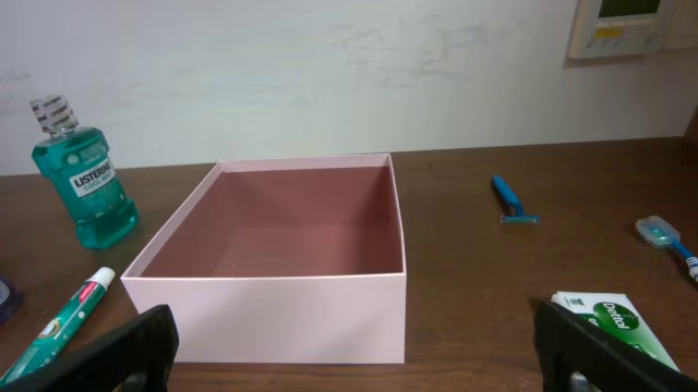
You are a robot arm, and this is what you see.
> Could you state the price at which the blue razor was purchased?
The photo cannot show that.
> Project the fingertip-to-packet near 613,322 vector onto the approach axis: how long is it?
approx. 12.1 cm
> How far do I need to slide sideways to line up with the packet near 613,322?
right by 19.2 cm
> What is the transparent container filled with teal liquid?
It is a bottle of Listerine mouthwash.
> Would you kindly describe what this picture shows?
The picture shows an open, empty pink box on a dark wooden table, surrounded by toiletries including a mouthwash bottle, a tube, a razor, a toothbrush with a covered head and a green-and-white packet, with dark gripper fingers at the lower edge.
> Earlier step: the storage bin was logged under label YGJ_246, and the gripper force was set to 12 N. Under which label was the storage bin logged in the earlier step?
The storage bin was logged under label YGJ_246.
